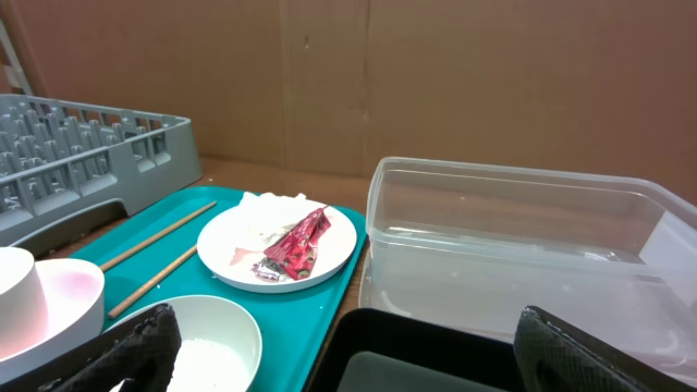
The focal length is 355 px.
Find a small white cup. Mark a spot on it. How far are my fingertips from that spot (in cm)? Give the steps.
Where the fingertips would meet: at (344, 324), depth ≈ 9.5 cm
Small white cup: at (16, 305), depth ≈ 23.6 cm
Ahead = object depth − fingertip depth = 23.6 − 9.5 = 14.1 cm
Right of the fingertips ≈ -22.2 cm
Down from the fingertips ≈ 4.0 cm
Distance = √(ahead² + right² + down²) = √(14.1² + (-22.2)² + 4.0²) = 26.6 cm
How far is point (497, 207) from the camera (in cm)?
43.9
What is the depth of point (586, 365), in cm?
6.8
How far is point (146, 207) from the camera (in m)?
0.522
